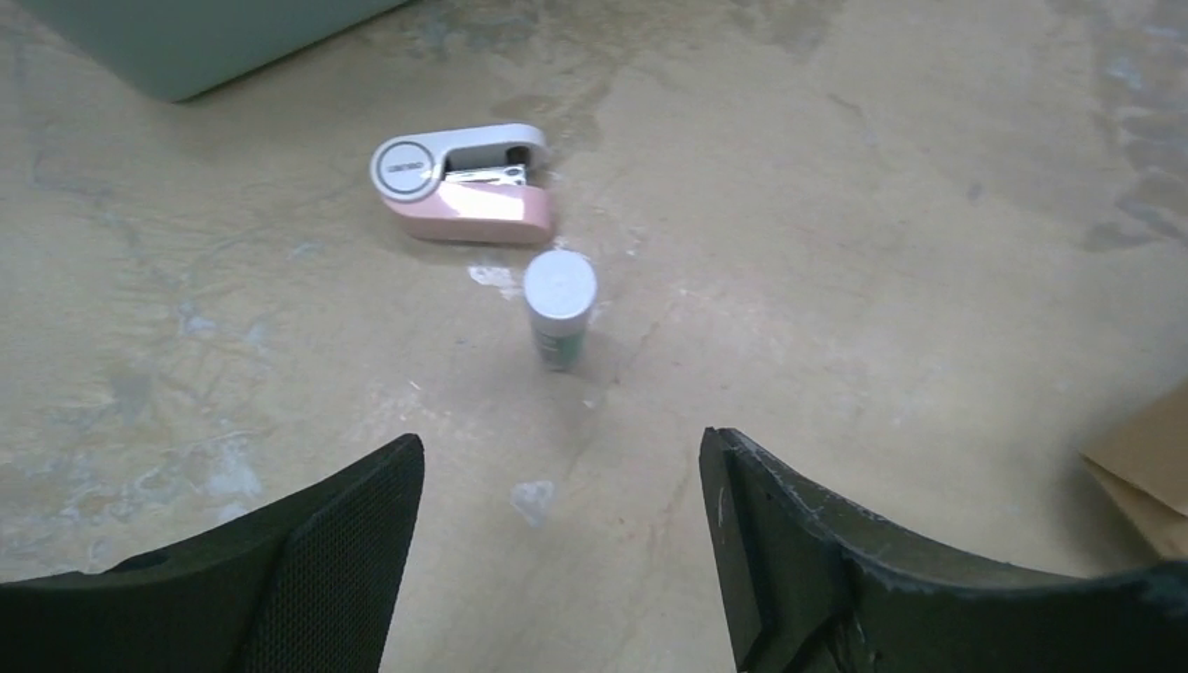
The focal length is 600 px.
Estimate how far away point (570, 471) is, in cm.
22.7
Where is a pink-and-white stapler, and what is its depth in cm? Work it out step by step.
Position in the image: (451, 175)
Edges: (380, 193), (529, 183)
Apparent span = sqrt((529 - 380)^2 + (193 - 183)^2) = 149 px
True span ≈ 5.5 cm
Depth = focal length * true span / apparent span = 600 * 5.5 / 149 = 22.1 cm
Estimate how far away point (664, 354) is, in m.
0.240
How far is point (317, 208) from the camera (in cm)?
24.2
